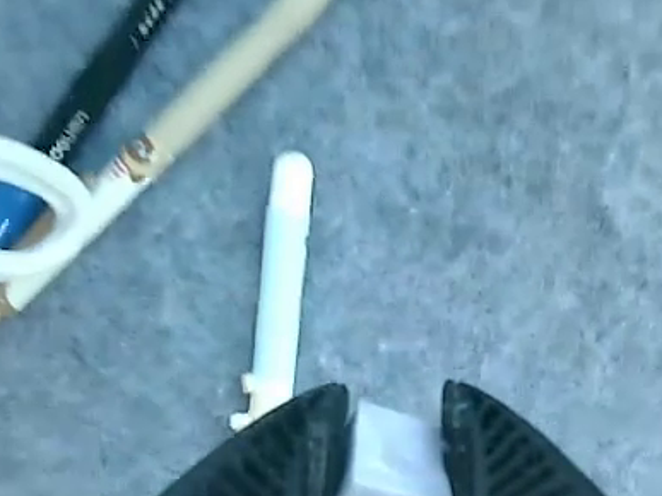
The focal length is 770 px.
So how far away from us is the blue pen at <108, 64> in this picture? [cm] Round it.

21 centimeters.

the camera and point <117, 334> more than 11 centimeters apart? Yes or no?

Yes.

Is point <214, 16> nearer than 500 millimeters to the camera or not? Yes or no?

Yes.

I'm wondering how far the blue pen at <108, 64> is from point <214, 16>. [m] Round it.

0.03 meters.

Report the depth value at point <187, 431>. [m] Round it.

0.23 meters.

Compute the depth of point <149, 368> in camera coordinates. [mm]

232 millimeters.

